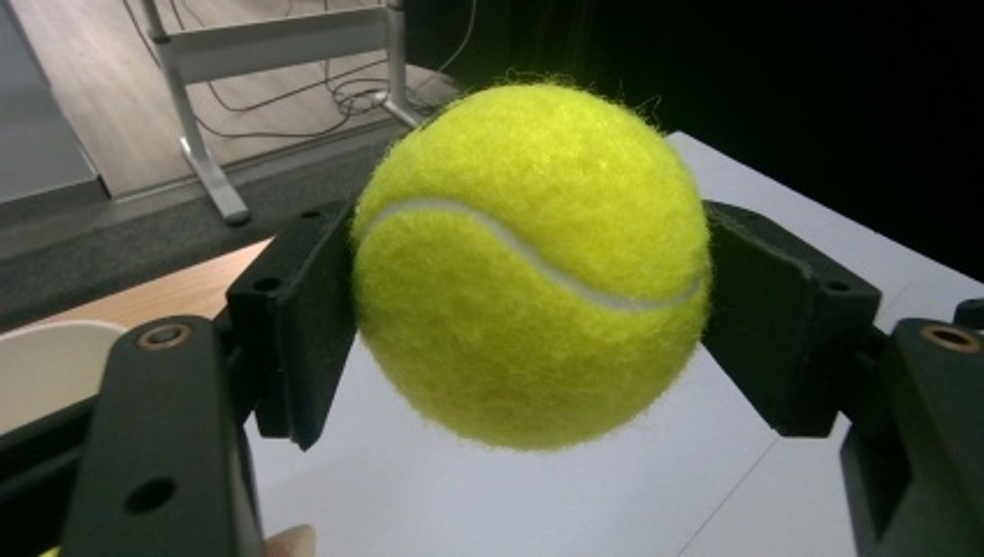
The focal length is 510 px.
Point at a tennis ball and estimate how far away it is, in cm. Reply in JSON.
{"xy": [530, 272], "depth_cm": 8.0}
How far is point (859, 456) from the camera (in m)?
0.075
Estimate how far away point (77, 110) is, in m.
1.900
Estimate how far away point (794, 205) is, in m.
0.551
